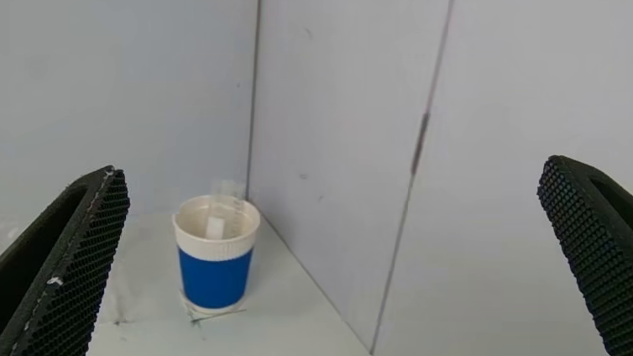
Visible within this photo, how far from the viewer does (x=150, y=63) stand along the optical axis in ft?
1.86

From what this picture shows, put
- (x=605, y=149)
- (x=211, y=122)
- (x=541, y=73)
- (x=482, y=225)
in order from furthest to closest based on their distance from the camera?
(x=211, y=122), (x=482, y=225), (x=541, y=73), (x=605, y=149)

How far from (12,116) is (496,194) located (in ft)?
1.49

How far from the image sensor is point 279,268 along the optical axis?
1.885 feet

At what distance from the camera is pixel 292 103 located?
0.56 m

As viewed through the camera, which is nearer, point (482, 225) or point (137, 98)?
point (482, 225)

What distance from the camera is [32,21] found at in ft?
1.63

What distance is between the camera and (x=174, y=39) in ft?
1.87

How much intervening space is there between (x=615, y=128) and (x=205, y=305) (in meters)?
0.36

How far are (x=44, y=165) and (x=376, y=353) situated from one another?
385 millimetres

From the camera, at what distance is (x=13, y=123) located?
1.730 feet

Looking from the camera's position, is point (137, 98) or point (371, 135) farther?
point (137, 98)

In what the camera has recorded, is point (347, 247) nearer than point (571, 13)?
No

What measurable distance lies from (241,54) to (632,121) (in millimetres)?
440

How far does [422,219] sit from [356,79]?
12.9 centimetres

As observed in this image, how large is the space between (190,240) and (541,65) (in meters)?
0.29

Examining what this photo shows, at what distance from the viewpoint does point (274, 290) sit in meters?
0.54

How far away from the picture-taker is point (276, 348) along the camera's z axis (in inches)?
18.54

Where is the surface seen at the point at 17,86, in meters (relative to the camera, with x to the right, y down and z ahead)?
(-0.288, -0.088, 0.515)

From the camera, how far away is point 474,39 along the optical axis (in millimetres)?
330

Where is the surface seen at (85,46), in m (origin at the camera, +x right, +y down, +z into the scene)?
(-0.227, -0.128, 0.530)

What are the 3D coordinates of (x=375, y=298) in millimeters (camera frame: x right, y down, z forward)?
(49, 102, 461)

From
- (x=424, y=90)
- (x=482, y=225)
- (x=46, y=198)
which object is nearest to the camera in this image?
(x=482, y=225)
